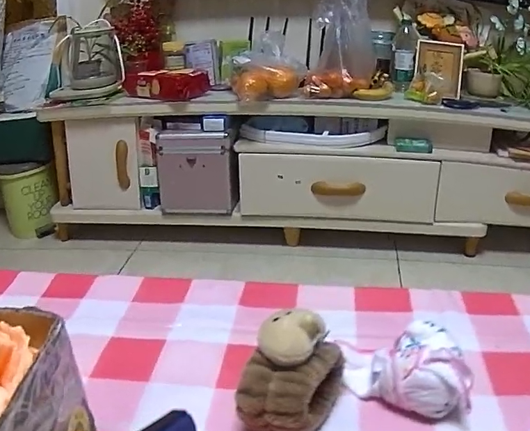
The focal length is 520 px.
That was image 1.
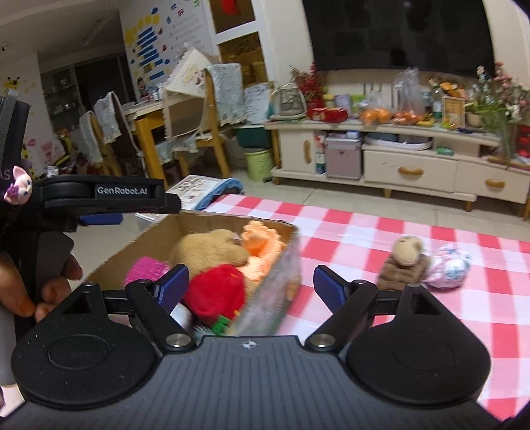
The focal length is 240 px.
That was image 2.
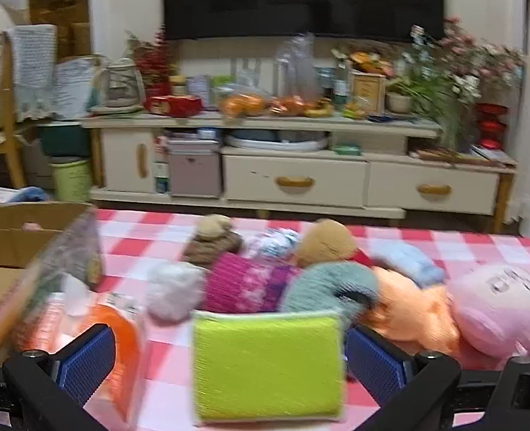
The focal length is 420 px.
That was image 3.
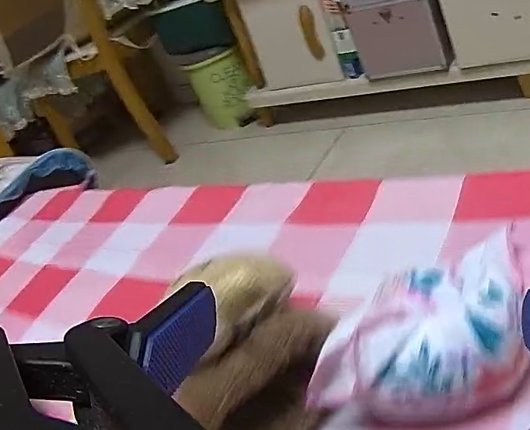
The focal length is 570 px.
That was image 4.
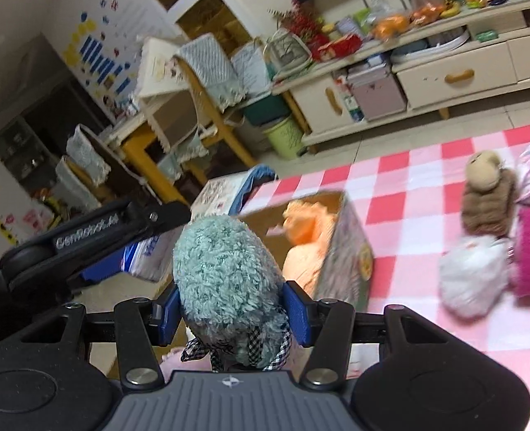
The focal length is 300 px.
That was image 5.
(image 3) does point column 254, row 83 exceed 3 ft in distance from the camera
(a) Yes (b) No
a
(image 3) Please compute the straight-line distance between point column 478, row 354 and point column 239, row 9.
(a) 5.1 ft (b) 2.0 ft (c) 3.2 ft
a
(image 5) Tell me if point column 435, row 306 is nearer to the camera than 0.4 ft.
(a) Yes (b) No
b
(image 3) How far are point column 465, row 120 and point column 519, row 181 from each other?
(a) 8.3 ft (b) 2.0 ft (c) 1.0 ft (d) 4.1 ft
c
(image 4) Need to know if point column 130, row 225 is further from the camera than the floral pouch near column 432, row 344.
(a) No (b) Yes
b
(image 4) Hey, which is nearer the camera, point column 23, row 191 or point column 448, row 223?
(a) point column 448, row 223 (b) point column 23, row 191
a
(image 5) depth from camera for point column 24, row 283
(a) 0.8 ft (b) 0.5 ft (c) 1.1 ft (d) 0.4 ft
b
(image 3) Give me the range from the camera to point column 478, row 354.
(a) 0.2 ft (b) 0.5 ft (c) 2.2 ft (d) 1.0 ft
d
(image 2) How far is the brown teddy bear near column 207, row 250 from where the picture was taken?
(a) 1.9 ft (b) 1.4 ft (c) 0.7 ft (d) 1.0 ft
c
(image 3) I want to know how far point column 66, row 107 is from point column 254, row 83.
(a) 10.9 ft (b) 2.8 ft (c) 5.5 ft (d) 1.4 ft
b
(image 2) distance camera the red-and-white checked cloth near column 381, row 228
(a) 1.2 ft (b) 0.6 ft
a
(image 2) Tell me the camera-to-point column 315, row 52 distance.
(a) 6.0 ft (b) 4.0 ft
b
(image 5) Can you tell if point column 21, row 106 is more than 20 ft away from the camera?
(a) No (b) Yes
a
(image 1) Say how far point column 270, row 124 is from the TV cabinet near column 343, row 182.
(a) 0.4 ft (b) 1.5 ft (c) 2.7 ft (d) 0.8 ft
d
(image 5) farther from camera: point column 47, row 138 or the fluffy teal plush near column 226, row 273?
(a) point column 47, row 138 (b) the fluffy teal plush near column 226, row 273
a
